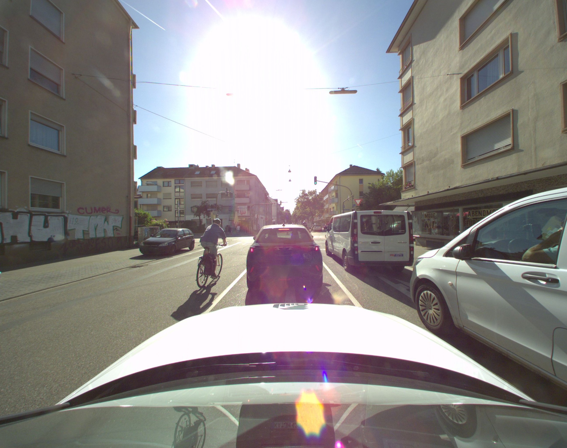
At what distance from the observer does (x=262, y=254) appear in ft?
15.2

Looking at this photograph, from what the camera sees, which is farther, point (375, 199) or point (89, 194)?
point (375, 199)

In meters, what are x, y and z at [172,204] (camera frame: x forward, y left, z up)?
(47.71, 25.98, 4.13)

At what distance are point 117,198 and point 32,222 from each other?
475cm

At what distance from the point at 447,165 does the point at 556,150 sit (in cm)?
458

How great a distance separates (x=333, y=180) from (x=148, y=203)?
42.5 m

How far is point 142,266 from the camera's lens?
27.7 feet

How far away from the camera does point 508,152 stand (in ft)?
26.1

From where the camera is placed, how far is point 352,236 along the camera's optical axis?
20.8ft

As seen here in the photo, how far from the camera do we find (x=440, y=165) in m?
11.5

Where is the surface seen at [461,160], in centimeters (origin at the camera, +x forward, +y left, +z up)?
(1013, -830, 292)

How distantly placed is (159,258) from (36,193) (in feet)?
18.5

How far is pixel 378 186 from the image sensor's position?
3888 centimetres

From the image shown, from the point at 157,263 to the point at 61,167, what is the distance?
22.5 ft

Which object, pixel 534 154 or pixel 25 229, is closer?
pixel 534 154

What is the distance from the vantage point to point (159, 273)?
6993 mm

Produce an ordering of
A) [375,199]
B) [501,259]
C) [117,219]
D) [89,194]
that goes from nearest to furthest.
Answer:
[501,259] → [89,194] → [117,219] → [375,199]

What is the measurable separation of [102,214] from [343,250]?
1378cm

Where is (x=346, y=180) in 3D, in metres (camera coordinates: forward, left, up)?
(46.91, -13.08, 9.24)

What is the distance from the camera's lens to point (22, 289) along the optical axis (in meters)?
5.44

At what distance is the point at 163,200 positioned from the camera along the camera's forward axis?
4775 centimetres

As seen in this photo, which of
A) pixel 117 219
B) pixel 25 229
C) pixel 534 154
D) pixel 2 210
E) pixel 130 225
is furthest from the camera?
pixel 130 225

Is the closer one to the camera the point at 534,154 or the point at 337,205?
the point at 534,154
